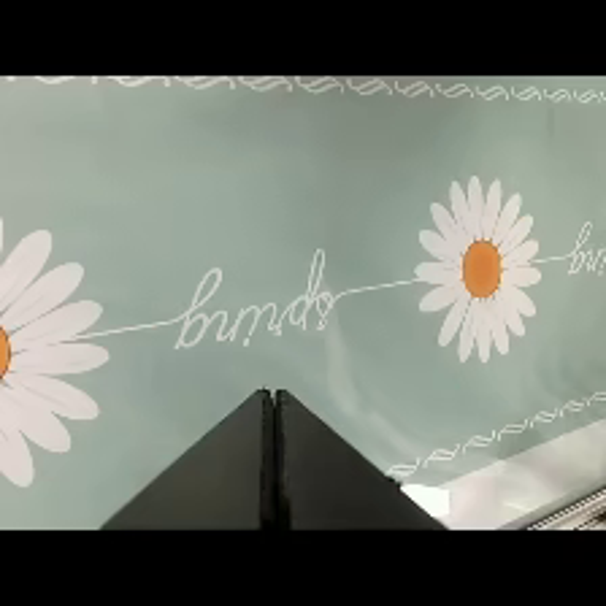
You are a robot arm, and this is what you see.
shallower of the spot at pixel 63,515 and the spot at pixel 293,160 - The spot at pixel 63,515.
shallower of the spot at pixel 242,301 and the spot at pixel 453,353 - The spot at pixel 242,301.
shallower of the spot at pixel 358,420 and the spot at pixel 518,312 - The spot at pixel 358,420.
